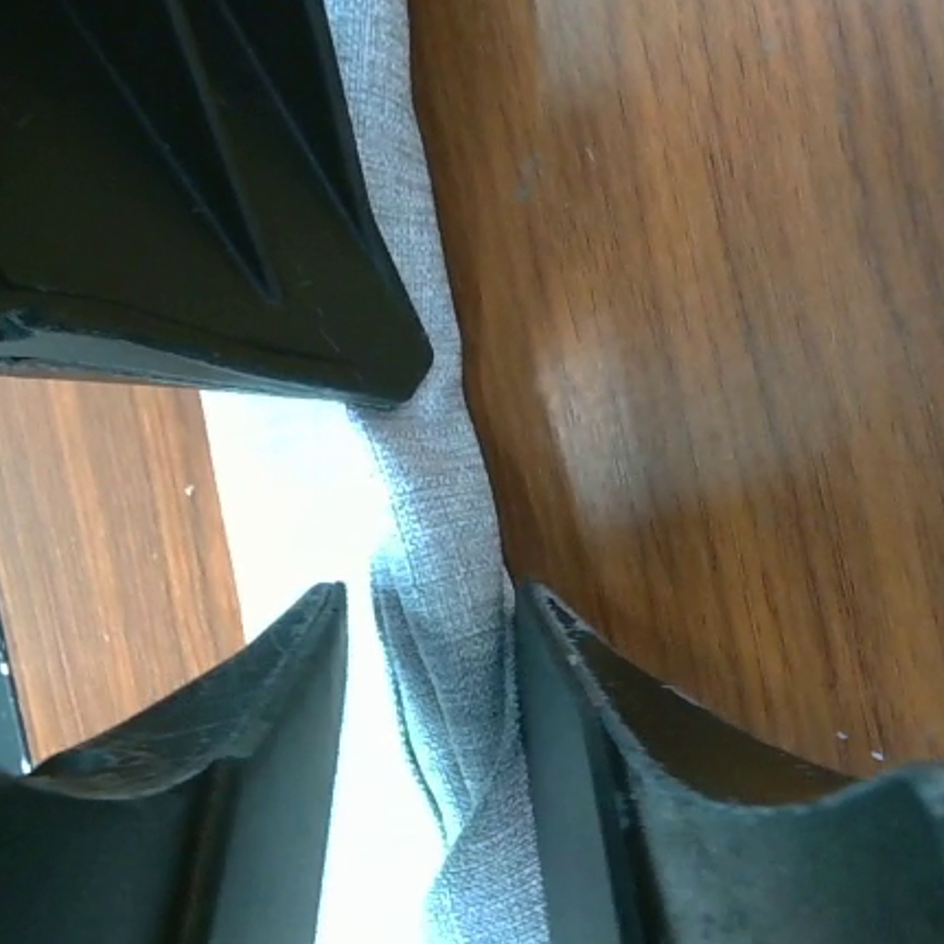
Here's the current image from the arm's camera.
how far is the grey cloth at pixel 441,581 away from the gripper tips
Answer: The grey cloth at pixel 441,581 lies roughly 0.5 cm from the fingertips.
